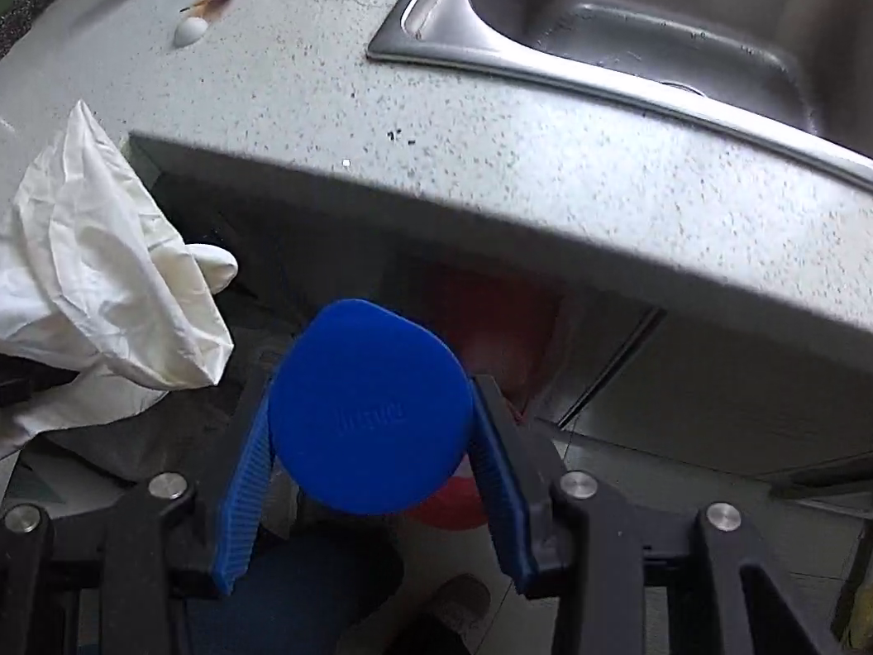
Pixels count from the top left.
Any idea how wide the blue lid at 370,406 is (millimetres)?

43 mm

